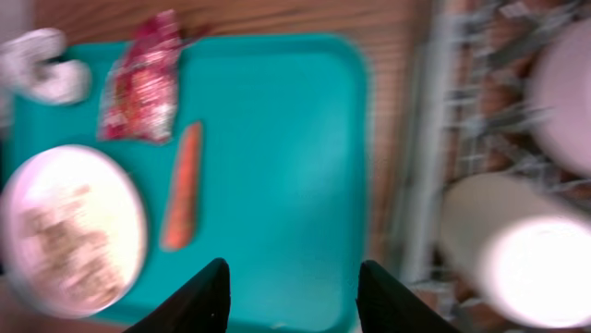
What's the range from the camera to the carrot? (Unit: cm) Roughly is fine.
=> 30
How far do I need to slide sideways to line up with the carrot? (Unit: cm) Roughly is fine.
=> 11 left
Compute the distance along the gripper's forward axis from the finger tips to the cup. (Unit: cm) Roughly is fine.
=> 4
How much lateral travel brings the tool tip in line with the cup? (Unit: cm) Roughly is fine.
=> 11 right
